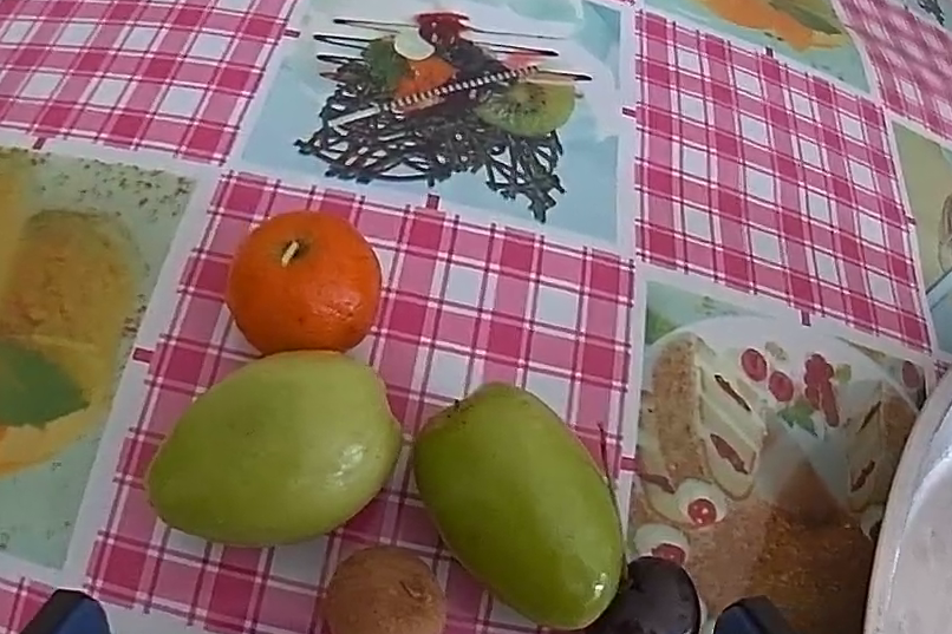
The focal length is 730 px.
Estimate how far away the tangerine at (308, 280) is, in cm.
16.7
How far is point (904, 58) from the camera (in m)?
0.279
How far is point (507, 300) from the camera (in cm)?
19.6
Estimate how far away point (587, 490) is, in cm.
14.6
